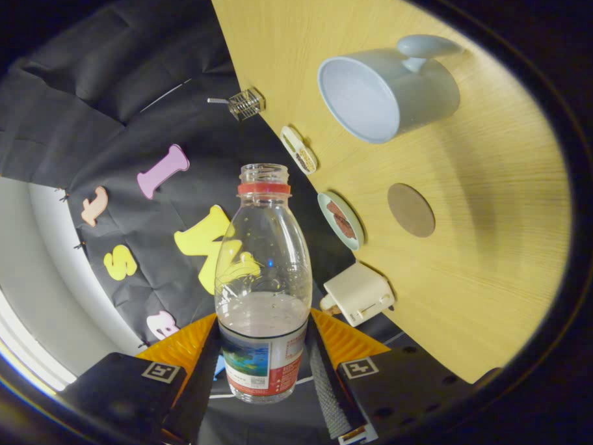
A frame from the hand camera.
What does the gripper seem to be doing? It seems to be holding a clear plastic bottle upright between its fingers.
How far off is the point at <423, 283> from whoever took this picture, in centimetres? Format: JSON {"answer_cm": 39}
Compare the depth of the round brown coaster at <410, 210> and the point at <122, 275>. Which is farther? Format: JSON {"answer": "point at <122, 275>"}
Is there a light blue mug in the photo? Yes, there is a light blue mug.
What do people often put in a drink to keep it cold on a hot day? Ice cubes
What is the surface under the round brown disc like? A light wood-grain tabletop
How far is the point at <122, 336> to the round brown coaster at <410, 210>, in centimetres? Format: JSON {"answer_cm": 192}
